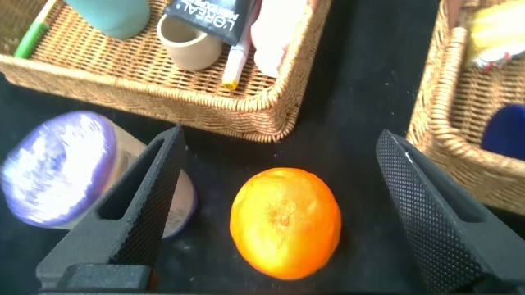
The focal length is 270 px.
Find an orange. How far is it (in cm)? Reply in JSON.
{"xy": [285, 221], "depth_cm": 15.0}
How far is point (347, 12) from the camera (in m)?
0.270
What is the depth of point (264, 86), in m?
0.256
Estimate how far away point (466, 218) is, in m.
0.082
